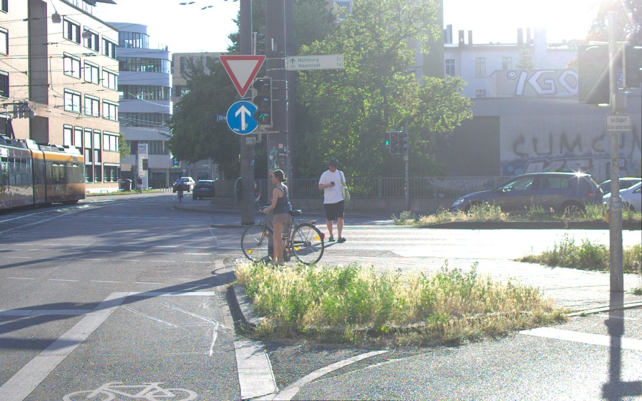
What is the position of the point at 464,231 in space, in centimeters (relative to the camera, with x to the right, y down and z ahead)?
(344, 81, 2713)

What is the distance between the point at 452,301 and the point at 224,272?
6773 millimetres

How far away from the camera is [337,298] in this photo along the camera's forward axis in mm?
10665

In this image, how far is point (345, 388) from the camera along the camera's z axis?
7.97m

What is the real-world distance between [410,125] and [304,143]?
18.7 feet

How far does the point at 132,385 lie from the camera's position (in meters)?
7.96

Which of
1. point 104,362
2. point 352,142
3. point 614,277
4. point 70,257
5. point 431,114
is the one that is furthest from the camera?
point 352,142

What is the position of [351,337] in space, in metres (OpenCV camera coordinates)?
(0.29, 1.24, 10.16)

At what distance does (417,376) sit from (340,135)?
37929 mm

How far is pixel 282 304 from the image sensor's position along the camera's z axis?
37.2 feet

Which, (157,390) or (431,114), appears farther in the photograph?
(431,114)

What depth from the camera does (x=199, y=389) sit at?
25.7 ft

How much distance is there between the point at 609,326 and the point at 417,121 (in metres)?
36.3

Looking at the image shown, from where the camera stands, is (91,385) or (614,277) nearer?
(91,385)

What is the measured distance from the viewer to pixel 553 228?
27.7 meters

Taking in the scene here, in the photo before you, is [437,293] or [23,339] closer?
[23,339]

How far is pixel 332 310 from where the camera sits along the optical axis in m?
10.9

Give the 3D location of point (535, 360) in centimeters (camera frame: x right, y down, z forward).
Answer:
(174, 131, 922)

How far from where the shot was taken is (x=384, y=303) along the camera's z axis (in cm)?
1107

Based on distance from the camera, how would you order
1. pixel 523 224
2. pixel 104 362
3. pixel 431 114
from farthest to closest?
pixel 431 114 > pixel 523 224 > pixel 104 362

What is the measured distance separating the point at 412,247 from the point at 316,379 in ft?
48.8

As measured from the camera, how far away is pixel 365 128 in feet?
163

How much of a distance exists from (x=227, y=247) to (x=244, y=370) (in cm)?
1472
